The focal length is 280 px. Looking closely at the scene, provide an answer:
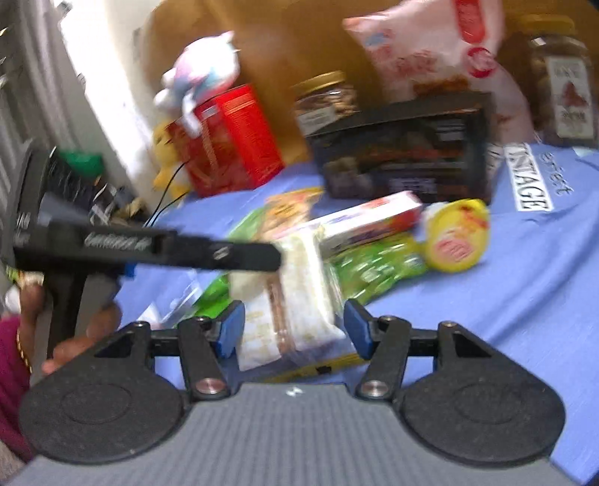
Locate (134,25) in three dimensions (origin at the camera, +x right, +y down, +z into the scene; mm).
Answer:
(-462, -627, 534)

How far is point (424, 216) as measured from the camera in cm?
21.8

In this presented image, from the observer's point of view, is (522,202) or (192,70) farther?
(192,70)

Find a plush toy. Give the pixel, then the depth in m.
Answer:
(202, 75), 0.412 m

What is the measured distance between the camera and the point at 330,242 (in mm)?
211

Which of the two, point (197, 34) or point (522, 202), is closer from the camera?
point (522, 202)

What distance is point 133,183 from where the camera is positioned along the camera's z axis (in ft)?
2.560

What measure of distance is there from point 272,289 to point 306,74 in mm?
452

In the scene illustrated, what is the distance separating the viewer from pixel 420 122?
0.201 meters

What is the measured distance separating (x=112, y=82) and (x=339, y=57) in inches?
29.90

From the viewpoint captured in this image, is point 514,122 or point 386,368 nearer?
point 386,368

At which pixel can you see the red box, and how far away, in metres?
(232, 142), 0.475 metres

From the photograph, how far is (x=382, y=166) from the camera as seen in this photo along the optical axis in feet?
0.845

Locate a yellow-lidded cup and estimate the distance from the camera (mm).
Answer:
(457, 236), 151 mm

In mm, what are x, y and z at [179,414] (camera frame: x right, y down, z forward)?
(-23, 37, 46)

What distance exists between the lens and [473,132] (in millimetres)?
172

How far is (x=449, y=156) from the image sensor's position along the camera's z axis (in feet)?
0.654

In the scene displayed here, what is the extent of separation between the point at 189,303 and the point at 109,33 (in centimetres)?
97.5

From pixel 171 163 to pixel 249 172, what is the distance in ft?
0.822

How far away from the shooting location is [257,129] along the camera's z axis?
0.506 m
